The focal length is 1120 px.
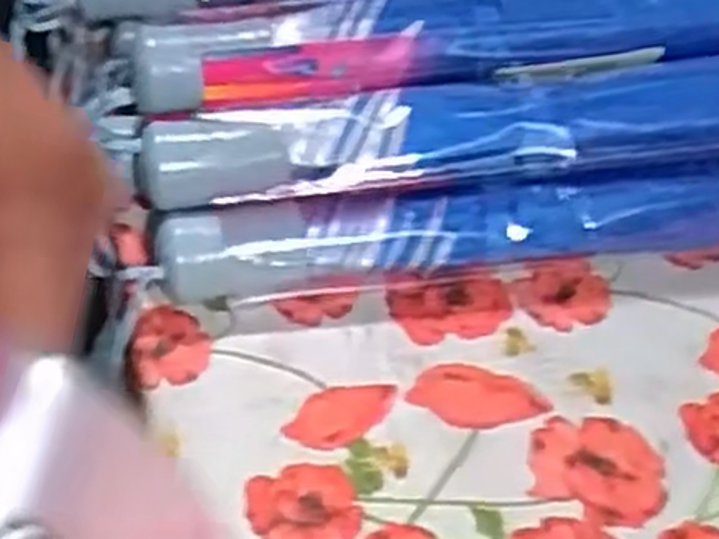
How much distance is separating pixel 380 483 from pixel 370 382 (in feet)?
0.147

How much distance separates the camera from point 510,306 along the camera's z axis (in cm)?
48.0

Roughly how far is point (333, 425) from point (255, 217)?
3.47 inches

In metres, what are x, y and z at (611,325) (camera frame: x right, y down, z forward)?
(0.105, 0.023, 0.482)

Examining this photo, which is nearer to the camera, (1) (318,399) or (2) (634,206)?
(1) (318,399)

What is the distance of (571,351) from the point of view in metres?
0.470

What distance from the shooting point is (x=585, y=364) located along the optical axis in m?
0.467

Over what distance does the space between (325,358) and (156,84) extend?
0.435 feet

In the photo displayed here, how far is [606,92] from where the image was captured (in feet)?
1.554

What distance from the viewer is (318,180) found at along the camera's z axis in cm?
44.9

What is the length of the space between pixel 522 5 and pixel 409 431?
19.3 centimetres

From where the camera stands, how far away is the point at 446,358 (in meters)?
0.462

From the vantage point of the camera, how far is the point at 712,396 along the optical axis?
462 mm

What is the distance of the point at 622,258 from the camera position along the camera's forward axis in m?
0.498

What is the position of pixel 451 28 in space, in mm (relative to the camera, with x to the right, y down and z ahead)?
(39, -102, 469)

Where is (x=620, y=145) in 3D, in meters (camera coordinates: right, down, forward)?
(0.108, -0.052, 0.472)

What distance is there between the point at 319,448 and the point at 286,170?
0.110 metres

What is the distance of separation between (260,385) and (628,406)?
14.6cm

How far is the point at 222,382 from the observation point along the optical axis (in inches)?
17.46
